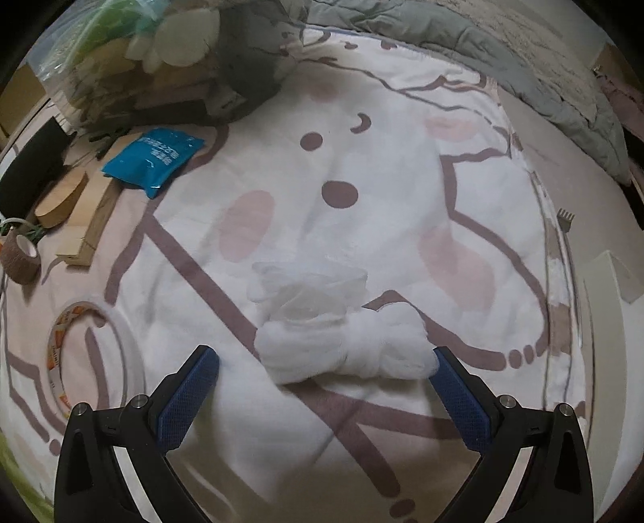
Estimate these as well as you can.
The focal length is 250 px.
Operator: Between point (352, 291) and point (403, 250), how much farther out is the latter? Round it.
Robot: approx. 2 cm
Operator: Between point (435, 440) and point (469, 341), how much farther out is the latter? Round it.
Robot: approx. 2 cm
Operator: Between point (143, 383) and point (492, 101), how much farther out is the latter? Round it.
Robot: approx. 11 cm
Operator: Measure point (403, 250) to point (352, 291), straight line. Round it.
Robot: approx. 4 cm
